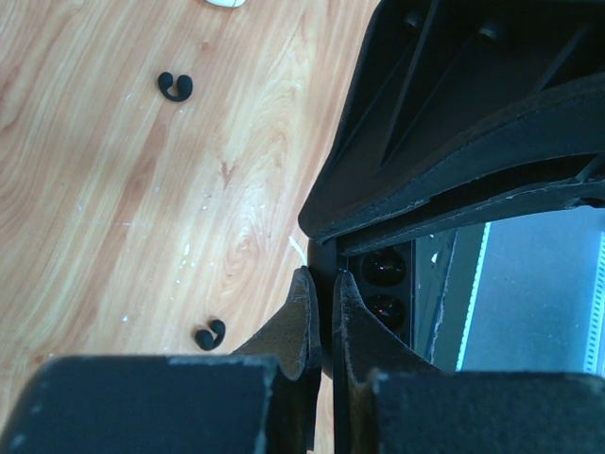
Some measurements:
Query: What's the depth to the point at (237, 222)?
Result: Approx. 372 mm.
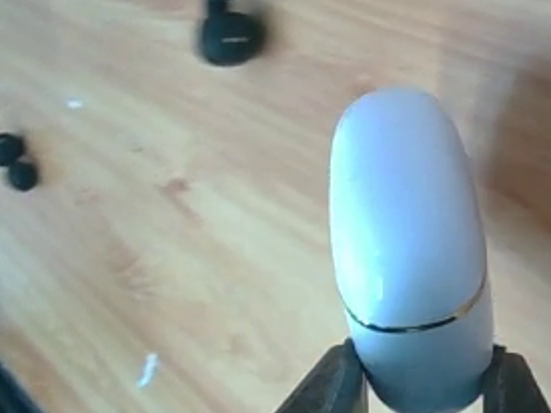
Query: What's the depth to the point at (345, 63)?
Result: Approx. 196 mm.
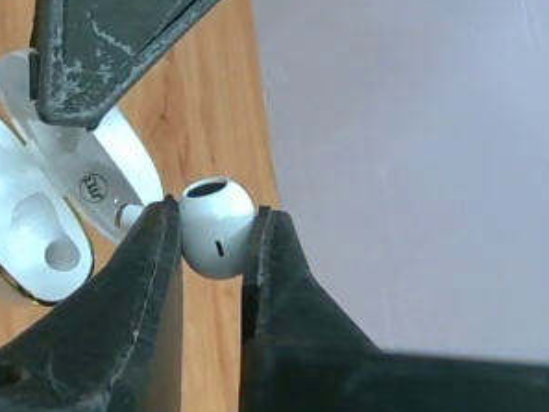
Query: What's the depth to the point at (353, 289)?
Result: Approx. 681 mm.
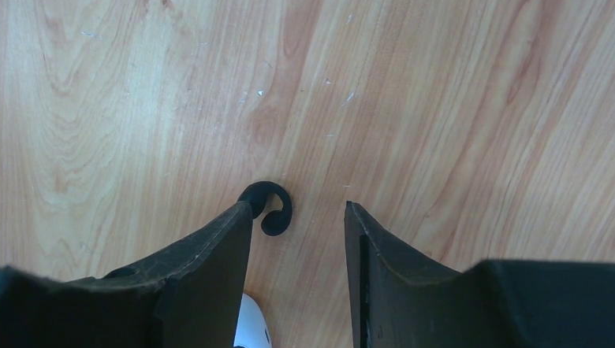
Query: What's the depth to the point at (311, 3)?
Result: Approx. 143 mm.
